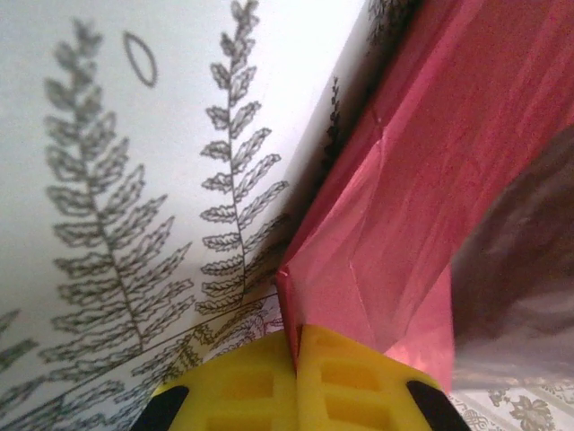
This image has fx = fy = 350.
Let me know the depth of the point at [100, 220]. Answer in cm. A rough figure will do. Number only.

4

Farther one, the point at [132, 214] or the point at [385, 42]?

point at [385, 42]

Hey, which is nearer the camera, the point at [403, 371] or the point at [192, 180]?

point at [192, 180]

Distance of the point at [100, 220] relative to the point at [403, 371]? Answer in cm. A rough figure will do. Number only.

6

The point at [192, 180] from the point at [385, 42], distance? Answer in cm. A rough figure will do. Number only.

6

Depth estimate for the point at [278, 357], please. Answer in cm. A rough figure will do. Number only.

7

